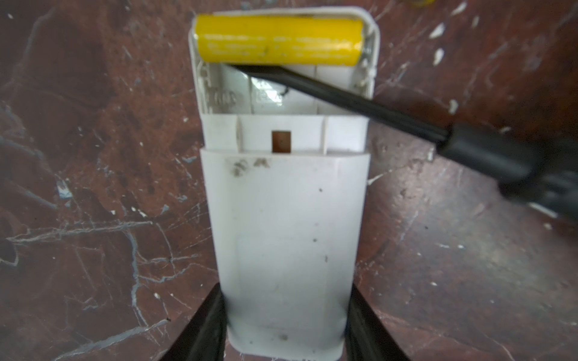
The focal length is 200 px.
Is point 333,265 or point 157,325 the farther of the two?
point 157,325

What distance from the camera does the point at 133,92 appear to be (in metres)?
0.09

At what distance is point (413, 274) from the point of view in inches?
3.35

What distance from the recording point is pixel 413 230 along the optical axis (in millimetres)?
79

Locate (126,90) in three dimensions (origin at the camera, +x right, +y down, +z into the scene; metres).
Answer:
(-0.068, -0.035, 0.085)

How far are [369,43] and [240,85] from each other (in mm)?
39

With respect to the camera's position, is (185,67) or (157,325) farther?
(157,325)

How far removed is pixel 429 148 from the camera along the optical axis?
0.07 metres

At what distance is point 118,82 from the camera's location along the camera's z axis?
84 millimetres

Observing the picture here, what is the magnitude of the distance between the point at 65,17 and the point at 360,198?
0.13 m

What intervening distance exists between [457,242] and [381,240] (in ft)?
0.09

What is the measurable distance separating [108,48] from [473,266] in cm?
16.4

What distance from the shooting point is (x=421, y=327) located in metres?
0.09

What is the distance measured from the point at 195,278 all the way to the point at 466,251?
13.1 centimetres

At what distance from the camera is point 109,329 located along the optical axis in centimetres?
16.3

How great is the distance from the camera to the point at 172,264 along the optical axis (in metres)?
0.12

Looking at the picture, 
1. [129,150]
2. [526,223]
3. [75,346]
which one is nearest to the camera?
[526,223]

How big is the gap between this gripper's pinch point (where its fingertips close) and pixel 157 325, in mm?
115

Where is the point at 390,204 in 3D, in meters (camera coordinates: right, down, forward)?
(0.039, 0.009, 0.077)

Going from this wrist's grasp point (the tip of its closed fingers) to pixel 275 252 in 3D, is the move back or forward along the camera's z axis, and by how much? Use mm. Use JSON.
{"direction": "back", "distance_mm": 24}

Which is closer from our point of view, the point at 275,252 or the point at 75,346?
the point at 275,252

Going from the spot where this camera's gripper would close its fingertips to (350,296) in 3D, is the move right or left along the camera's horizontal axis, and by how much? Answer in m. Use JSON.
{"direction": "right", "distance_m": 0.025}

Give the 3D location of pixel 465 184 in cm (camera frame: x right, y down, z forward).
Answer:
(6.0, 0.2, 6.9)

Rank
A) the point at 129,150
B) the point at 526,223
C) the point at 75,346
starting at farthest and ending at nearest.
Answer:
1. the point at 75,346
2. the point at 129,150
3. the point at 526,223

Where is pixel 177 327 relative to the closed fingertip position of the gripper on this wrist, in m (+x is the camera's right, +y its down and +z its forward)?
(-0.076, 0.045, 0.046)

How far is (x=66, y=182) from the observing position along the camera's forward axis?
0.11 meters
